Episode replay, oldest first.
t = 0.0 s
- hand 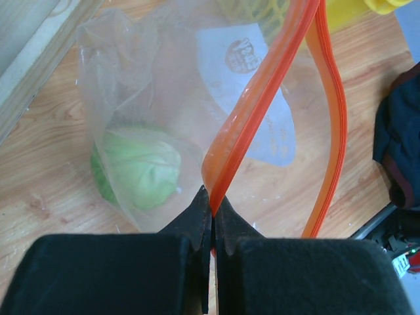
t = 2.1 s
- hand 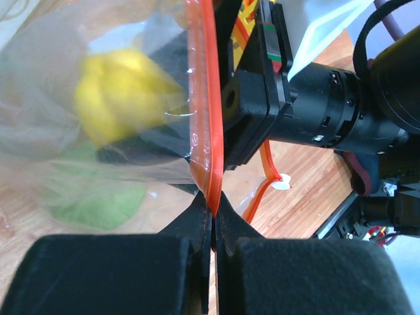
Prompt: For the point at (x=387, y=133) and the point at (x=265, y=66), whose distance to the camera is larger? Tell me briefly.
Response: That's the point at (x=387, y=133).

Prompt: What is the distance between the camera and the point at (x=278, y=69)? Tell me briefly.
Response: It's 0.118m away.

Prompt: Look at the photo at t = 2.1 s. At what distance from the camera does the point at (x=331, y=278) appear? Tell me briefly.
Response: I'd estimate 0.031m.

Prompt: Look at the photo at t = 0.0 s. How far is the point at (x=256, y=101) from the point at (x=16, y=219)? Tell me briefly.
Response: approx 0.315m

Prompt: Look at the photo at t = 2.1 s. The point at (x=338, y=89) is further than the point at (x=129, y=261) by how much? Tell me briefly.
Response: About 0.122m.

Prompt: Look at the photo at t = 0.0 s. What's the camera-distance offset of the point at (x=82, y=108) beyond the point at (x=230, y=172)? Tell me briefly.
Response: The point at (x=82, y=108) sits 0.210m further back.

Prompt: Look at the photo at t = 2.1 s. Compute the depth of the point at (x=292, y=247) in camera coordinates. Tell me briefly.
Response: Its depth is about 0.034m.

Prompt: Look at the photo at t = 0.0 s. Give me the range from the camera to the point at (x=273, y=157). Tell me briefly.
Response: About 0.419m.

